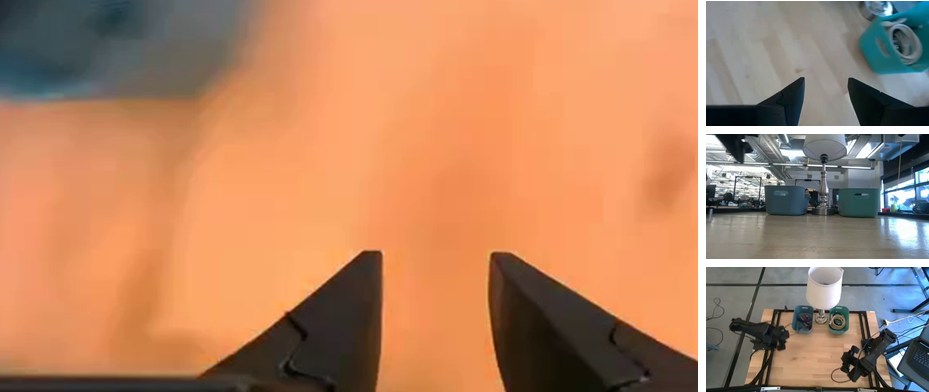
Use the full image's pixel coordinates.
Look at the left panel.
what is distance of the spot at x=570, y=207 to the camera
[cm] 28.1
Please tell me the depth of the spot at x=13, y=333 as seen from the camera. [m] 0.325
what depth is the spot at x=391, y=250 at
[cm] 29.5
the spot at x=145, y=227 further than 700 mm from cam no
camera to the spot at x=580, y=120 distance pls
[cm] 27.8
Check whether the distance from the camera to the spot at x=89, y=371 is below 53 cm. yes
